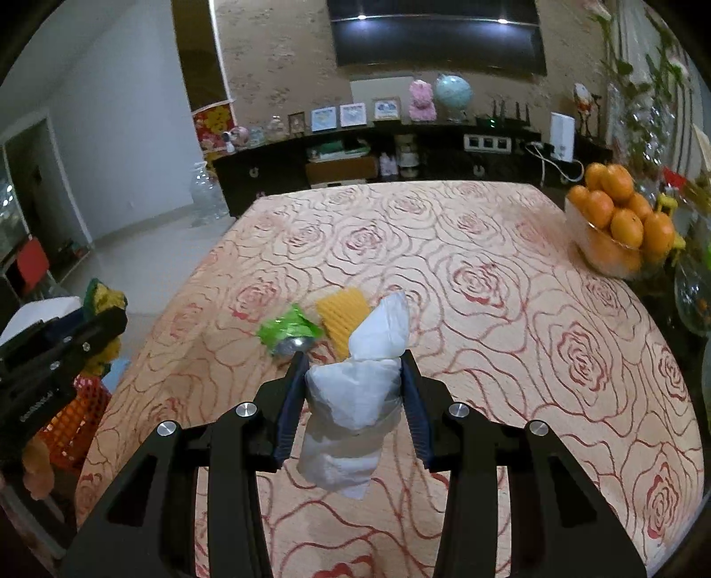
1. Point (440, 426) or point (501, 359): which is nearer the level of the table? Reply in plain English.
Of point (440, 426) and point (501, 359), point (501, 359) is lower.
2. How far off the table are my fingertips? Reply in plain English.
The fingertips are 81 millimetres off the table.
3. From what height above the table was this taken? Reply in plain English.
The camera is 192 millimetres above the table.
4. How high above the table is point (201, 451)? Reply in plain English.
Relative to the table, the height of point (201, 451) is 125 millimetres.
